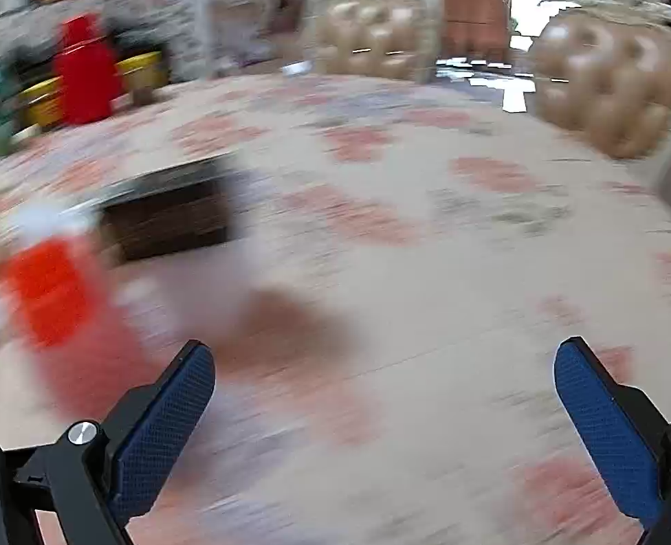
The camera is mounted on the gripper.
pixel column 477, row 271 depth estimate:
12 inches
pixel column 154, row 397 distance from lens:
3 inches
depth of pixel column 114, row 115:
31 inches
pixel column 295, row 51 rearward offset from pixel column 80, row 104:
96 inches
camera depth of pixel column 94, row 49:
28 inches
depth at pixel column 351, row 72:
53 inches
